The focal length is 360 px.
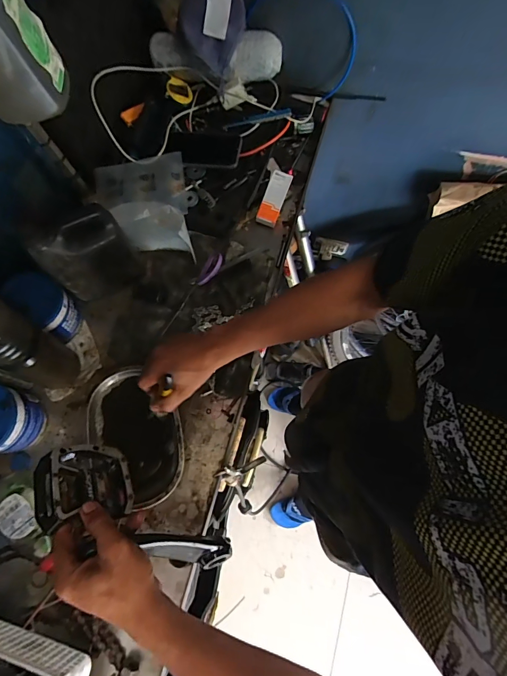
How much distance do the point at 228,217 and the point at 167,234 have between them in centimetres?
12.1

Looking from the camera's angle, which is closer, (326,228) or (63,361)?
(63,361)

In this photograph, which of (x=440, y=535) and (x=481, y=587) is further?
(x=440, y=535)

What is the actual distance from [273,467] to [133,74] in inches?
48.80

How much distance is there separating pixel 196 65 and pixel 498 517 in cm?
82.2

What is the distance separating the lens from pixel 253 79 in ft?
2.319

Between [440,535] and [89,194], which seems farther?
[89,194]

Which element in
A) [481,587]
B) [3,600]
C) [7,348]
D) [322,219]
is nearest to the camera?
[481,587]

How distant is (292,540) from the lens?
1309 mm

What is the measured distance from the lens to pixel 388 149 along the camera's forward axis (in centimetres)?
88.3

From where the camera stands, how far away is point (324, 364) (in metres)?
1.375

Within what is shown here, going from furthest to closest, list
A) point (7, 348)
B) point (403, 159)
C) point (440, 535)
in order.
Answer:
point (403, 159)
point (7, 348)
point (440, 535)

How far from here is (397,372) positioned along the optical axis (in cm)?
37.1

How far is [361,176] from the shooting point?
98.7cm

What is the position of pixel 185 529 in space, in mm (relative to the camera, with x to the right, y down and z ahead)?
(-105, 297, 561)

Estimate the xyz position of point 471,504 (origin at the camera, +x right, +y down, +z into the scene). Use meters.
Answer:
(0.147, 0.112, 0.244)

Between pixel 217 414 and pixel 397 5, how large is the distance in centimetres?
76.1

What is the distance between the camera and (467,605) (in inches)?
9.27

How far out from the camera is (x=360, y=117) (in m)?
0.816

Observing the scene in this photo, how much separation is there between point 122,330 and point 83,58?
1.503 ft

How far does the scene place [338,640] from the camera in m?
1.243

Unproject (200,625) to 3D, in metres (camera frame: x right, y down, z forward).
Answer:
(-0.053, 0.283, 0.356)

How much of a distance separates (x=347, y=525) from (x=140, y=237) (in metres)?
0.585
